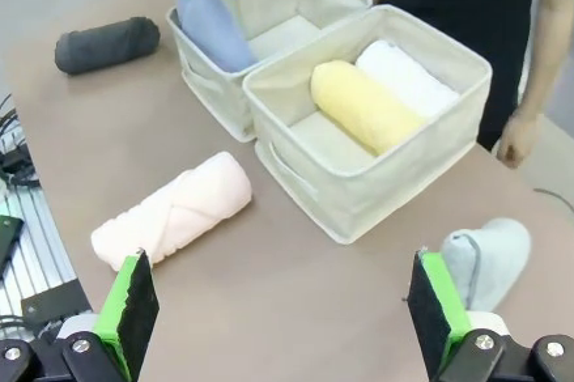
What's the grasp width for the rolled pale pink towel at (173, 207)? Approx. 7.8 cm.
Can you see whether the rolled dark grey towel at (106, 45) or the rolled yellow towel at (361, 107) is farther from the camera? The rolled dark grey towel.
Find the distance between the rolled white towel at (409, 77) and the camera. Approx. 68.2 cm.
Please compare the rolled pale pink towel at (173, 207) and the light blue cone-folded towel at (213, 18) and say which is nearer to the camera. The rolled pale pink towel.
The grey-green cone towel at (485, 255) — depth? Approx. 38.9 cm.
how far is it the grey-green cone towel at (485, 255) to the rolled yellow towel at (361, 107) Approx. 31.9 cm.
